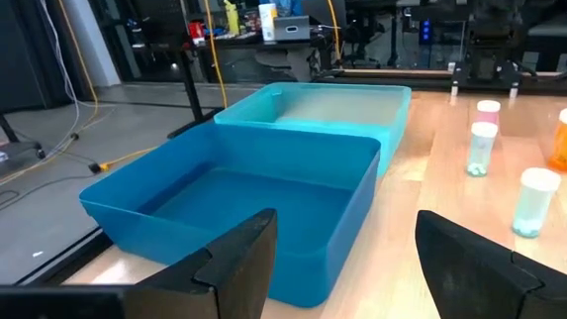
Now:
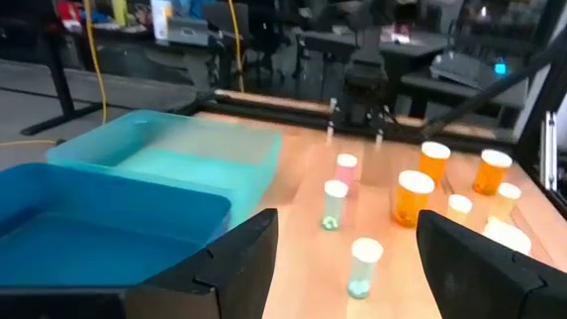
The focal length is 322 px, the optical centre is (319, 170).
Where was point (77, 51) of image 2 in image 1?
[201, 67]
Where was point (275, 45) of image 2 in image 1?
[369, 35]
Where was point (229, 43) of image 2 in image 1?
[328, 34]
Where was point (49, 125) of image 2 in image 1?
[185, 129]
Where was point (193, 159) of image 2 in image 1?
[323, 124]
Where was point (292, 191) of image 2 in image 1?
[426, 144]
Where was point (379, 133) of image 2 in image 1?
[513, 86]
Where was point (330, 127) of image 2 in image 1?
[454, 86]
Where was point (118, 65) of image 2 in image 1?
[229, 76]
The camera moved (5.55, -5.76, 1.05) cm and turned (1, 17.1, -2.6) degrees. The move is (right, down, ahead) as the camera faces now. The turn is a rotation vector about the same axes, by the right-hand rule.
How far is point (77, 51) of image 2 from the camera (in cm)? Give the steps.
Same point in image 1: (201, 67)
Lens distortion: small
With the camera's turn undone = (201, 67) rotated by (-1, -17.1, 2.6) degrees = (82, 47)
Shift in x = 82 - 77 = 5 px, too small to triangulate
Depth by eye: about 349.3 cm
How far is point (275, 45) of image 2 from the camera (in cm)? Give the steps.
Same point in image 1: (369, 35)
Lens distortion: small
With the camera's turn undone = (369, 35) rotated by (-1, -17.1, 2.6) degrees = (278, 42)
Shift in x = 278 - 275 = 3 px, too small to triangulate
Depth by eye: about 359.7 cm
